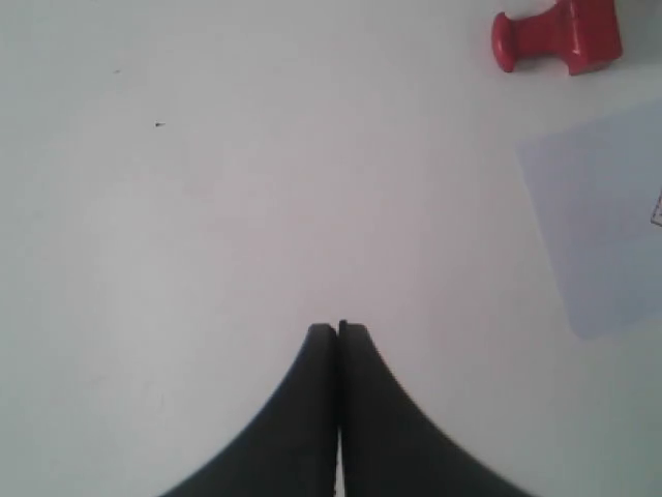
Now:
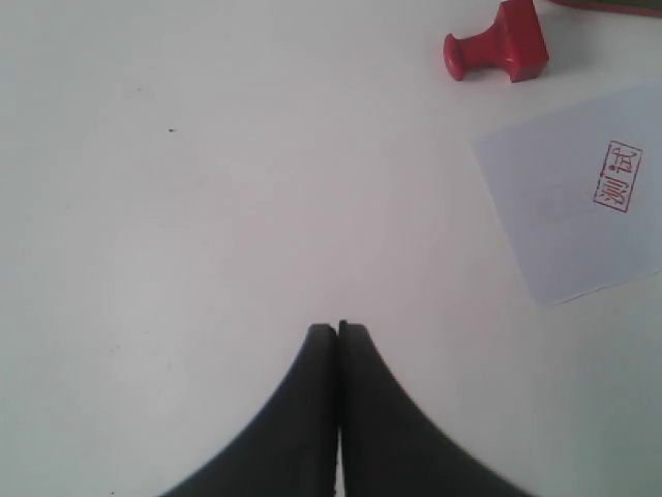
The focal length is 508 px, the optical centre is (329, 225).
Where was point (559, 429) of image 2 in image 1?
[591, 471]
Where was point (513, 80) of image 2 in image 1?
[574, 72]
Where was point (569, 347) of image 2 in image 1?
[610, 386]
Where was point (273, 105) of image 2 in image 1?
[288, 94]
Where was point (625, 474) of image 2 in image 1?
out of view
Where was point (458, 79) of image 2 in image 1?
[508, 70]
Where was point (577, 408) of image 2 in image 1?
[613, 450]
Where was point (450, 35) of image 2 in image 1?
[502, 15]
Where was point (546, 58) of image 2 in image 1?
[619, 52]
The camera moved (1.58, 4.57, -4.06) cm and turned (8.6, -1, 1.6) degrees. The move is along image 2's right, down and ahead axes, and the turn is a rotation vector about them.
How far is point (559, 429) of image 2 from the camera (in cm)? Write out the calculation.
Same point in image 1: (591, 471)
Lens distortion: small
Without the rotation = (591, 471) rotated by (-8.6, 1, -1.6) degrees = (635, 568)
Parallax in y = 568 - 429 = 139 px
Pixels from centre = 568 - 225 = 343 px
Depth = (focal length · move down - pixels from centre · move ahead) / parallax = (508 · 4.57 - 343 · (-4.06)) / 139 = (2321.56 - (-1392.58)) / 139 = 3714.14 / 139 = 26.7 cm
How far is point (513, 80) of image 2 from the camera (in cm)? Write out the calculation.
Same point in image 1: (574, 72)
Lens distortion: small
Without the rotation = (574, 72) rotated by (-8.6, 1, -1.6) degrees = (573, 145)
Parallax in y = 145 - 80 = 65 px
Pixels from centre = 145 - 225 = -80 px
Depth = (focal length · move down - pixels from centre · move ahead) / parallax = (508 · 4.57 - (-80) · (-4.06)) / 65 = (2321.56 - 324.8) / 65 = 1996.76 / 65 = 30.7 cm
